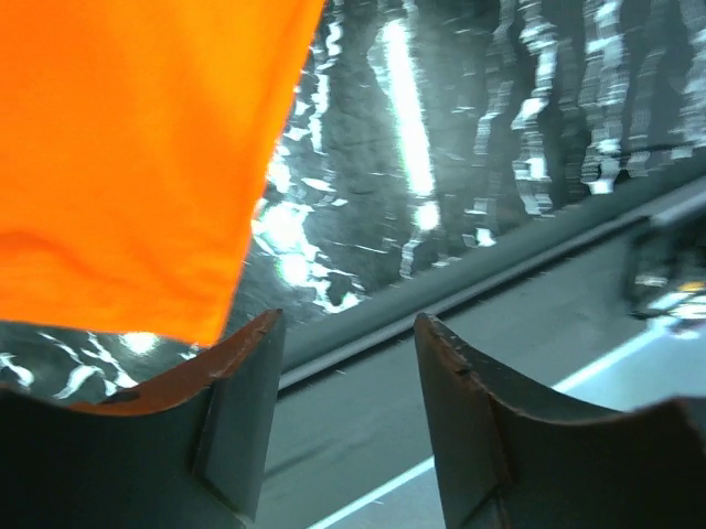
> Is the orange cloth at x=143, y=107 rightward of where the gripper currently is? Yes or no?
No.
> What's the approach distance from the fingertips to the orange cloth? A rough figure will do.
Depth-wise, along the approach, the orange cloth lies in front of the fingers by 88 mm.
